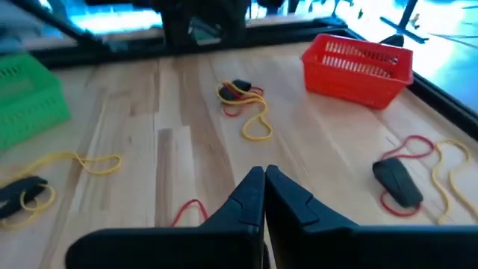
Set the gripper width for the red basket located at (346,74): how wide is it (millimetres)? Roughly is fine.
145
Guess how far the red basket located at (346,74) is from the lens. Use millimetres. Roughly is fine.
345
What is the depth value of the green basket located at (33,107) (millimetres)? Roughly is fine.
309
